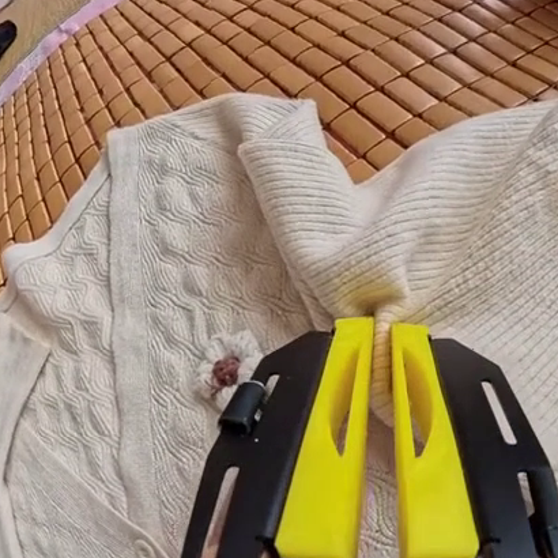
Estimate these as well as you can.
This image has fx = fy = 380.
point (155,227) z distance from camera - 287 millimeters.
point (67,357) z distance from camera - 277 millimeters.
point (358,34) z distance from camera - 310 millimeters.
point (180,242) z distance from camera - 273 millimeters.
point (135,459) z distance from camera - 222 millimeters.
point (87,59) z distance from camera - 471 millimeters.
